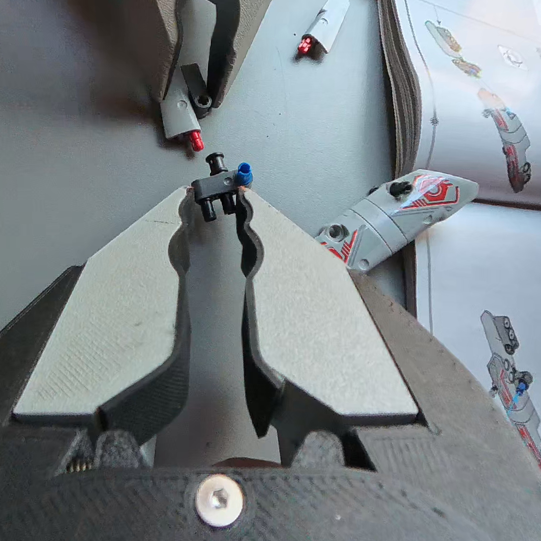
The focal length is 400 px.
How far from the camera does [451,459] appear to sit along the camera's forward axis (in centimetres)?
6.6

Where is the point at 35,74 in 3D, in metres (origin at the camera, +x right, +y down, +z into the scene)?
(-0.097, -0.081, 0.142)

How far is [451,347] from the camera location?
0.181 m

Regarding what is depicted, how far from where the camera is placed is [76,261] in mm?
137

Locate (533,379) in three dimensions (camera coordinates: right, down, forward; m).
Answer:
(0.109, 0.043, 0.194)

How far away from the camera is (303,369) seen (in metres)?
0.075

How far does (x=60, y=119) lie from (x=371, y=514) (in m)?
0.159

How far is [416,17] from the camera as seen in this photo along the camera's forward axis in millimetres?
200

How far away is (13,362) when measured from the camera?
0.068 m

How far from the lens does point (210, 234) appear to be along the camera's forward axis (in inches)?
6.17

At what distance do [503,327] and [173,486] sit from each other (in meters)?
0.177

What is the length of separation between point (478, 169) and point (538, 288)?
0.197 ft

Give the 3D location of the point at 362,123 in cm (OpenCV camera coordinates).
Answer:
(4.2, -7.3, 19.2)

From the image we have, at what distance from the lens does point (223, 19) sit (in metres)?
0.146

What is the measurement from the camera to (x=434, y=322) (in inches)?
7.05
